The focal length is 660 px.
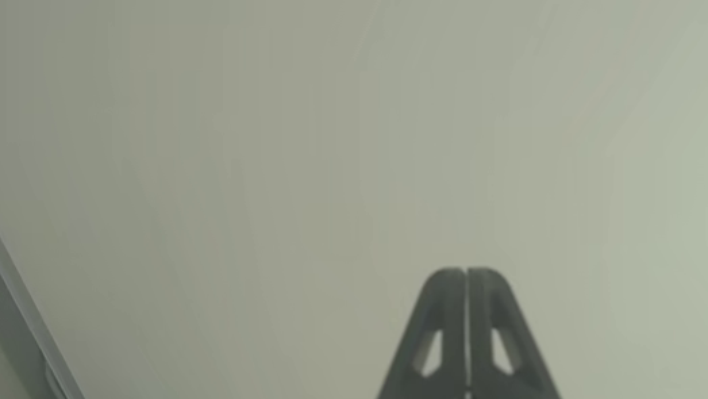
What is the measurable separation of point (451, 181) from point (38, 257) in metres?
0.452

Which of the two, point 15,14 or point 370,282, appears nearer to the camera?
point 15,14

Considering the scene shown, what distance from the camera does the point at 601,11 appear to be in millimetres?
586

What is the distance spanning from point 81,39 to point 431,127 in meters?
0.327

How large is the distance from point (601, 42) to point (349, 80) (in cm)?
24.1

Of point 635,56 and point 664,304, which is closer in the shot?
point 635,56

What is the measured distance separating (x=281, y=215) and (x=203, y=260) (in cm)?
10.6

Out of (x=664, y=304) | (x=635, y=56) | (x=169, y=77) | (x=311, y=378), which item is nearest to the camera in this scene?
(x=635, y=56)

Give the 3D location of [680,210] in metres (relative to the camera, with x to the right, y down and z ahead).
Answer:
(0.353, 0.010, 0.668)

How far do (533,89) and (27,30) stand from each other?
0.462 metres

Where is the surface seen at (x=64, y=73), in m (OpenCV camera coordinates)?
(-0.262, -0.115, 0.668)

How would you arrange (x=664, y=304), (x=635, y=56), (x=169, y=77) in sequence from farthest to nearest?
(x=664, y=304)
(x=169, y=77)
(x=635, y=56)

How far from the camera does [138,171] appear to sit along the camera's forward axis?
2.332 feet

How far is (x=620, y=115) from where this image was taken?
2.063ft

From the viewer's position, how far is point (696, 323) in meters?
0.733

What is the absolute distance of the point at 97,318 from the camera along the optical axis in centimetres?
80.6

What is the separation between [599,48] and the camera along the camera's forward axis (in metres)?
0.602

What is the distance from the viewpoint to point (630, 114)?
62.8 cm

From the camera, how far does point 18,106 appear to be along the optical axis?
689 millimetres

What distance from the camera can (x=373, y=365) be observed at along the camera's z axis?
0.810 m

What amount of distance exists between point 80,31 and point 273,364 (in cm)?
41.7

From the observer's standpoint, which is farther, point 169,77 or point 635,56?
point 169,77

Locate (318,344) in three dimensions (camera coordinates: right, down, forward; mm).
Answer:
(-40, 174, 803)
